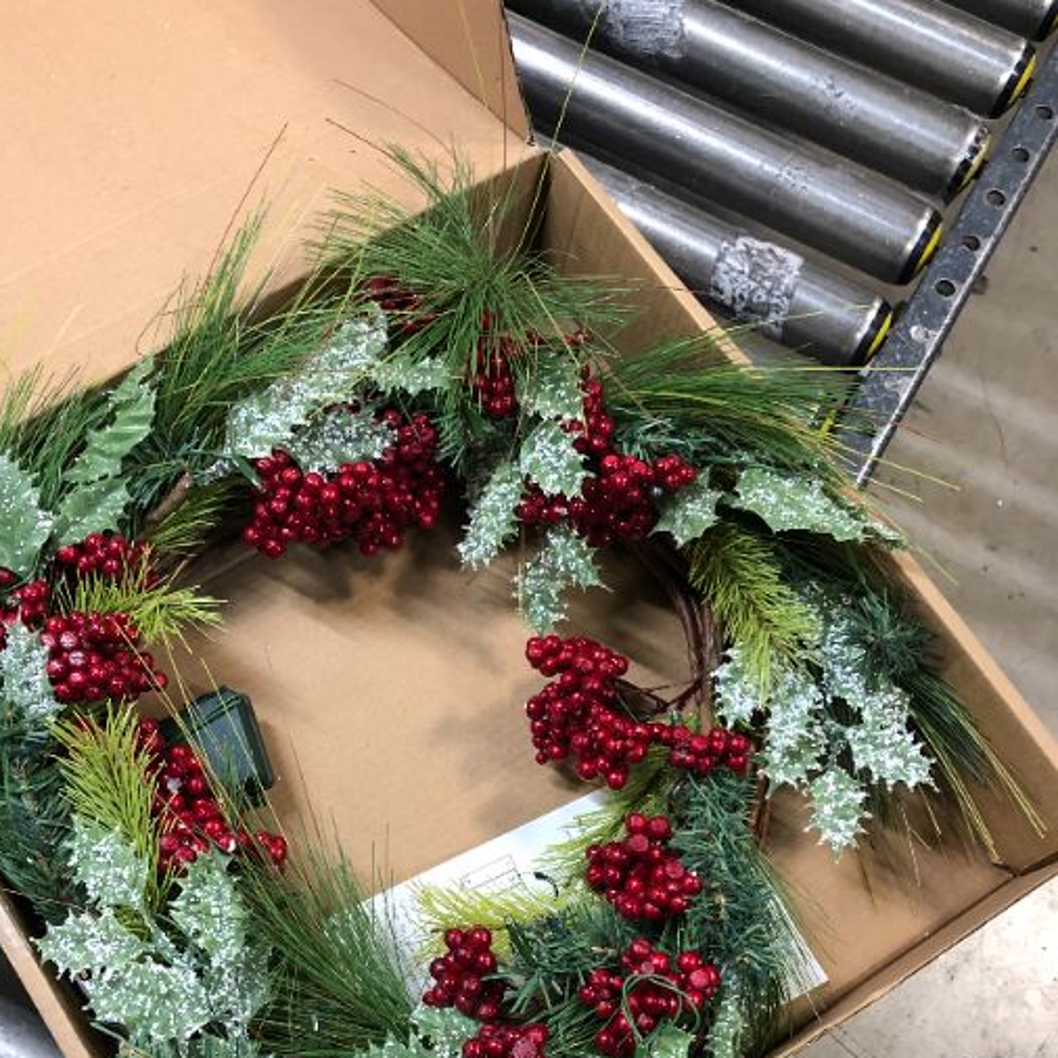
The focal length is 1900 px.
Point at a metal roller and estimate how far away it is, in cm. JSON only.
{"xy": [724, 157], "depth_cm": 120.5}
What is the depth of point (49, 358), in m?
1.040
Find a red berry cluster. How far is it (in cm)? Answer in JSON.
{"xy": [605, 722], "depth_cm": 100.2}
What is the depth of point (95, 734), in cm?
98.1
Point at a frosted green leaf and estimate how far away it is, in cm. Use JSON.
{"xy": [222, 941], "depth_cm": 95.0}
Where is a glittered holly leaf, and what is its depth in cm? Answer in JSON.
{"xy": [107, 461], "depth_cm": 100.4}
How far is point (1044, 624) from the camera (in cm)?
161.1
